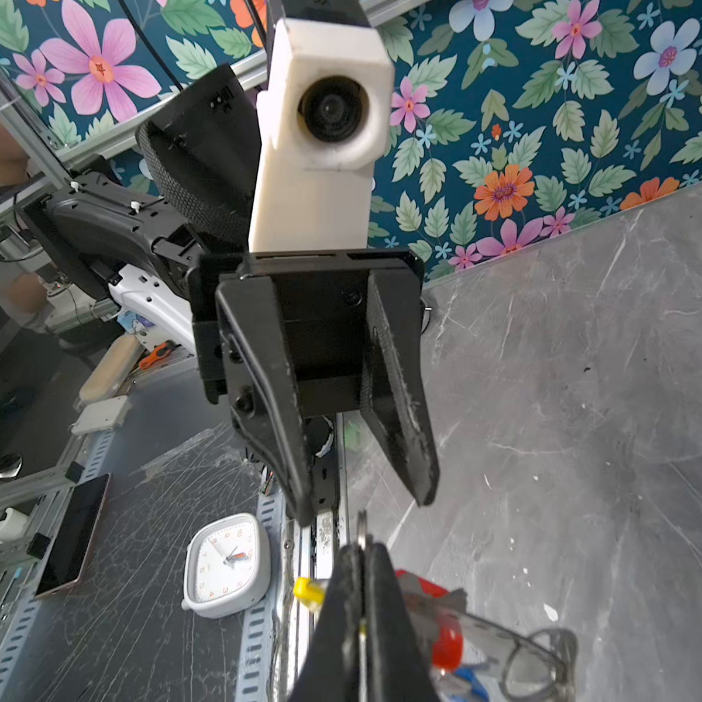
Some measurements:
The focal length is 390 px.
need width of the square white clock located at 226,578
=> 103 mm
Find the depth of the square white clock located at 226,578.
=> 442 mm
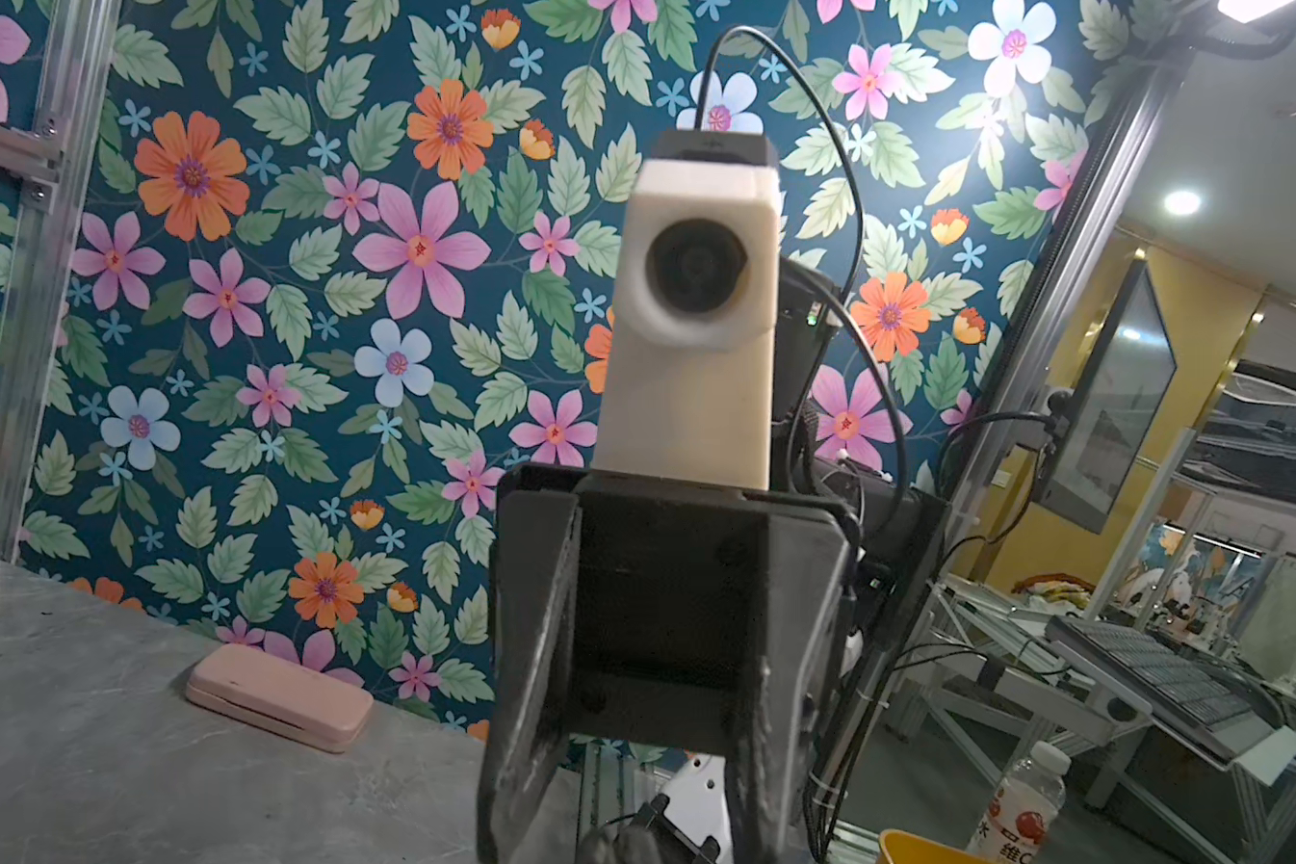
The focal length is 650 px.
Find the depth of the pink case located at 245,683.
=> 625 mm
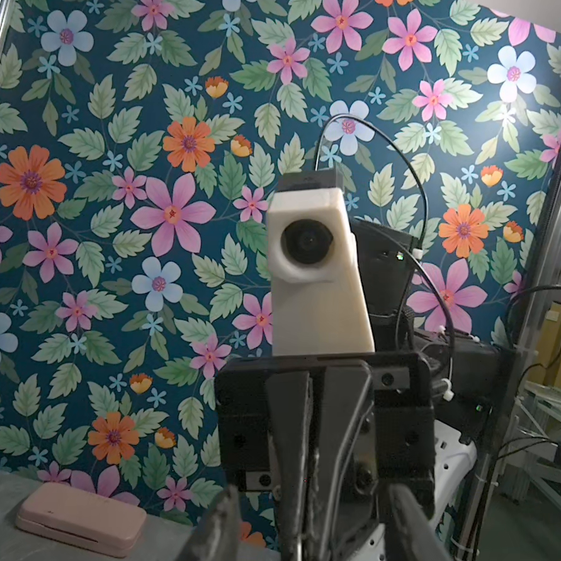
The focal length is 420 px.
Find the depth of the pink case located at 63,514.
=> 594 mm
